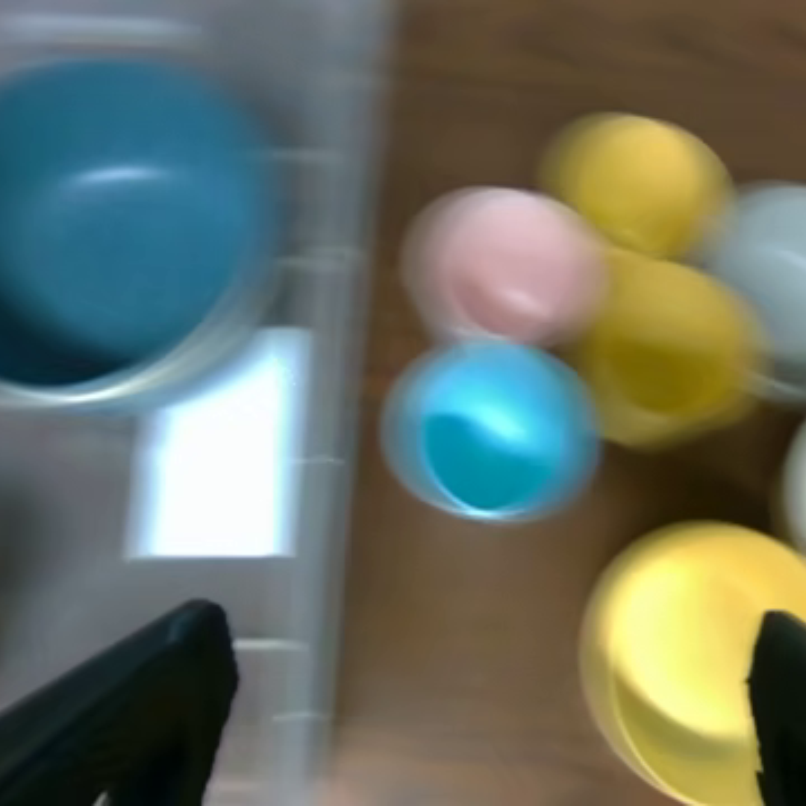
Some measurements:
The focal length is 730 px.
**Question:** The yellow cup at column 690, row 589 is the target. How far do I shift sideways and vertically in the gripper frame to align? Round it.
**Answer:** Right: 0.10 meters / down: 0.17 meters.

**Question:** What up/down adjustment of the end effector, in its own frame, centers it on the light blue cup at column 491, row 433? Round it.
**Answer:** Down: 0.08 meters.

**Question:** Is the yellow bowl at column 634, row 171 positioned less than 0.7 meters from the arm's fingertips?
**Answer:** Yes.

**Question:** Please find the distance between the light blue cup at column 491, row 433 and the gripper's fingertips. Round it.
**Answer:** Around 0.24 meters.

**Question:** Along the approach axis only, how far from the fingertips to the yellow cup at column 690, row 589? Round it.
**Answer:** Around 0.22 meters.

